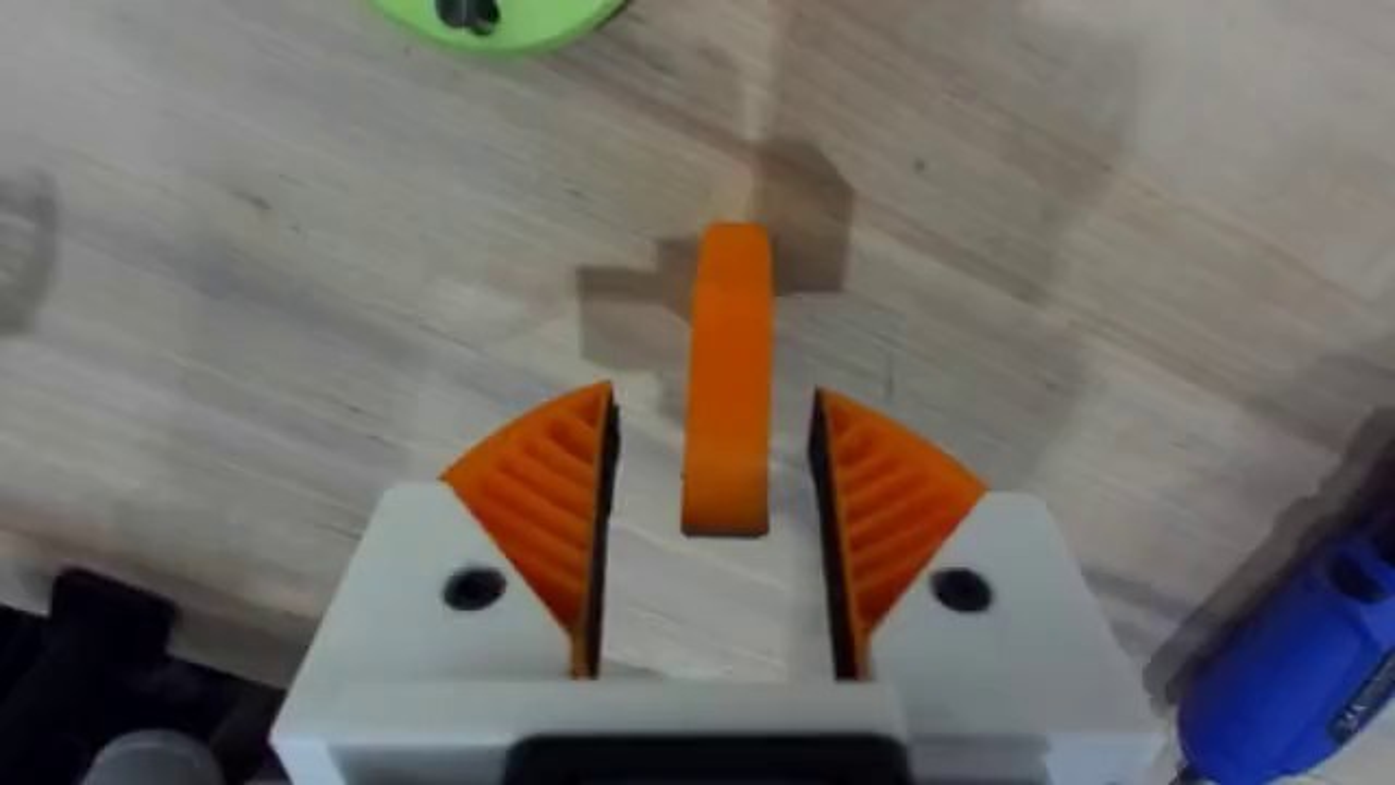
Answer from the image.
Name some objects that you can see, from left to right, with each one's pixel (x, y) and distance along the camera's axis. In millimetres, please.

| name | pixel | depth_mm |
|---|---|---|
| blue plastic tool | [1313, 663] | 276 |
| black plastic part | [1348, 574] | 269 |

